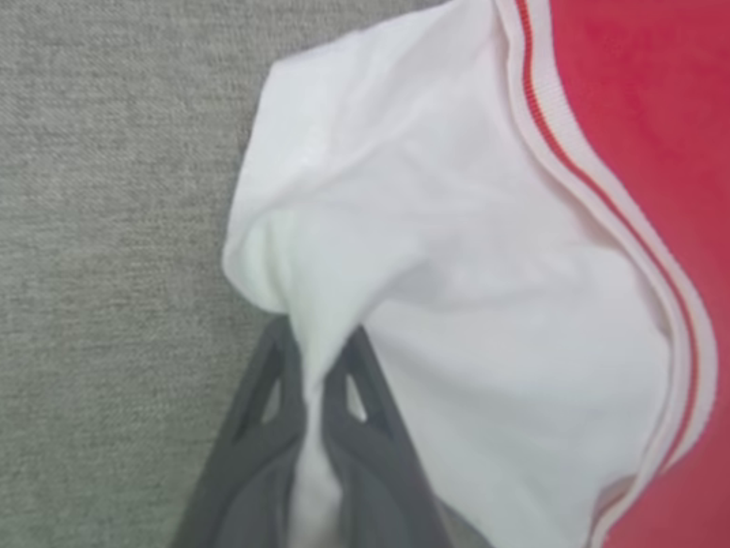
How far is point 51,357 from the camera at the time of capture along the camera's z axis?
0.133m

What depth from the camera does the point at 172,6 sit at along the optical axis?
6.04 inches

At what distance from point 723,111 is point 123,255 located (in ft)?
0.514

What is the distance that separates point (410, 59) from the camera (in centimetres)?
15.9

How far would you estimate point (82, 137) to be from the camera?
5.56 inches

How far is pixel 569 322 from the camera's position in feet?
0.467

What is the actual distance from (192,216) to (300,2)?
61 mm

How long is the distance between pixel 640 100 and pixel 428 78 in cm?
5.8

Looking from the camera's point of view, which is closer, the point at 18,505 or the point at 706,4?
the point at 18,505

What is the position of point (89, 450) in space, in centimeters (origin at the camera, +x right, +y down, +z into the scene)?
(-5.6, 3.6, 13.4)

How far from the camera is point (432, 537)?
6.7 centimetres

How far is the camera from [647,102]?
0.576 feet

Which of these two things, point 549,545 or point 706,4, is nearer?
point 549,545

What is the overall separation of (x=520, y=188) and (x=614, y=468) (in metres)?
0.065

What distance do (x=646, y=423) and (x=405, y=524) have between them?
0.313ft

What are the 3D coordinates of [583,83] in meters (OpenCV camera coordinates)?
(0.055, -0.048, 0.171)

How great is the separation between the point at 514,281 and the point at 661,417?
1.78 inches

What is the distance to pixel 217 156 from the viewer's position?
0.150 meters

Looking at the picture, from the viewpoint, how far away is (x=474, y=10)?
0.168 metres

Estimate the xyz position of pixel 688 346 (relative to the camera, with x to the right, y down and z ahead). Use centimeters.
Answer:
(7.3, 1.6, 15.3)
